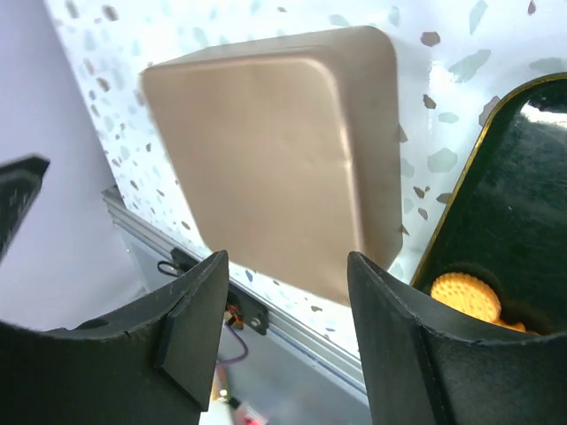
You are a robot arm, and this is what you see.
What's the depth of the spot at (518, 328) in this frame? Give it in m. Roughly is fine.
Approx. 0.25 m.
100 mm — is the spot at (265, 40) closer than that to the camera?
Nope.
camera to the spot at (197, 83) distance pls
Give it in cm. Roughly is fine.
Approx. 23 cm.
